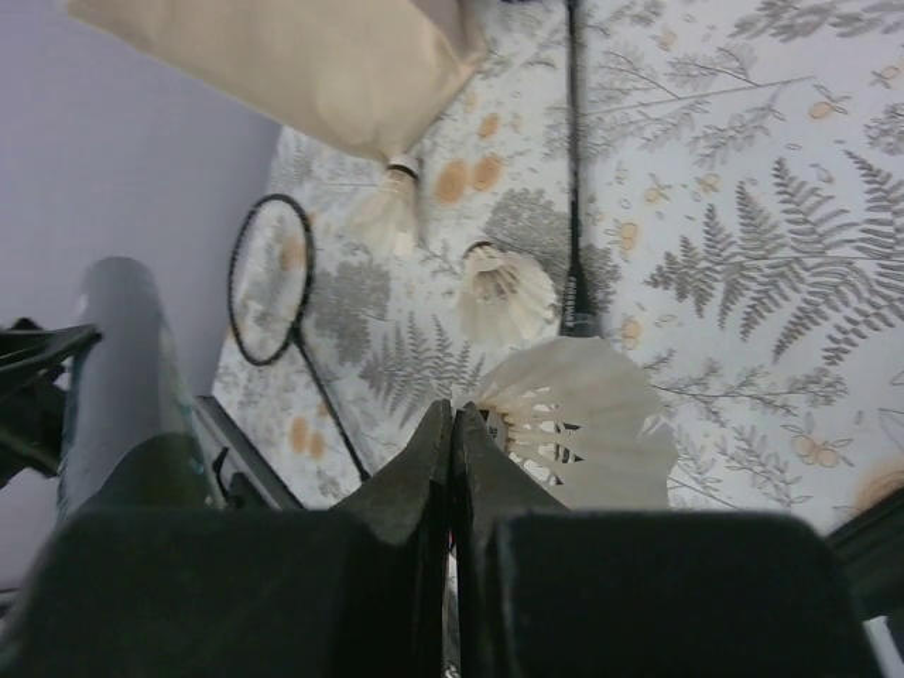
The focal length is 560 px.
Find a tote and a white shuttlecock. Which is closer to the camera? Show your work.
Tote: pixel (359, 74), depth ≈ 44.5 cm
White shuttlecock: pixel (506, 297), depth ≈ 37.5 cm
Compare the depths: 37.5 < 44.5
Answer: white shuttlecock
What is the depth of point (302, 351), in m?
0.586
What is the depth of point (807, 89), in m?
0.268
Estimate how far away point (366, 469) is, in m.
0.483
